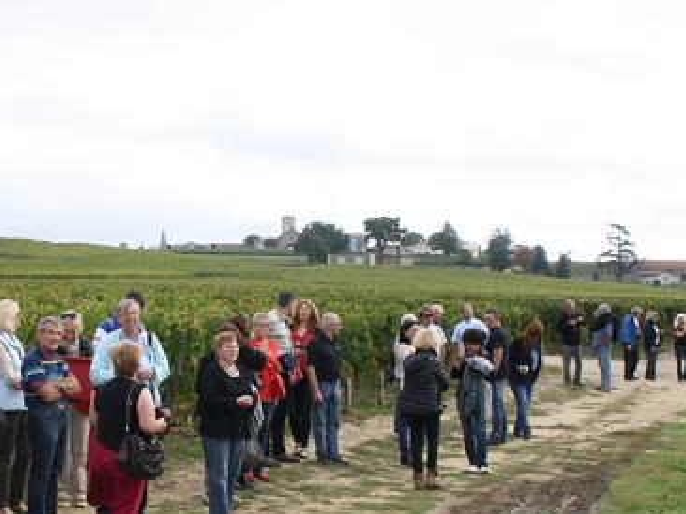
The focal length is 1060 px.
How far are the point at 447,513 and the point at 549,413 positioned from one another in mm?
10095

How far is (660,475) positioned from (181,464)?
20.5 ft

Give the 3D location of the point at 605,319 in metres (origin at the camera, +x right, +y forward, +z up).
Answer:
(5.96, 25.23, -1.46)

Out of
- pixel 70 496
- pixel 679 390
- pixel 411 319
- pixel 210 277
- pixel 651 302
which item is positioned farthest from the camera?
pixel 210 277

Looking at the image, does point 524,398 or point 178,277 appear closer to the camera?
point 524,398

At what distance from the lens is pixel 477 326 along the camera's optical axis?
14.8 m

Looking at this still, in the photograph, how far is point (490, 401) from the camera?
17.2 meters

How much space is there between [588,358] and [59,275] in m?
30.5

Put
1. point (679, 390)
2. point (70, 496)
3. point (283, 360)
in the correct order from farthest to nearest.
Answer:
point (679, 390), point (283, 360), point (70, 496)

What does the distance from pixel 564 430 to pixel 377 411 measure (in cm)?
385

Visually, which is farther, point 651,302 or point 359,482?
point 651,302

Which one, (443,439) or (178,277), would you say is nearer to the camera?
(443,439)

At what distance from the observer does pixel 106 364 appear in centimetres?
957

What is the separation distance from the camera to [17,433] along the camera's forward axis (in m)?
9.94

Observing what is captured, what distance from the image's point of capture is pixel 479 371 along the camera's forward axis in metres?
13.7

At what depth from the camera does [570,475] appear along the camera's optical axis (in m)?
14.1

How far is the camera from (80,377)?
10.1 meters

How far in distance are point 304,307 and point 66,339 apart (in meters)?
4.43

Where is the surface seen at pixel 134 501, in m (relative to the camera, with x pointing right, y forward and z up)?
(-1.68, 8.34, -1.98)

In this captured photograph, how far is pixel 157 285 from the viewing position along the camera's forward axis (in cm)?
4693

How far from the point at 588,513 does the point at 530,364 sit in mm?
5583

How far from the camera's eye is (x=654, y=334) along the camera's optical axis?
28.4 m

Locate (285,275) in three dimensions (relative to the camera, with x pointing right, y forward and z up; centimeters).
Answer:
(-382, 6956, -126)
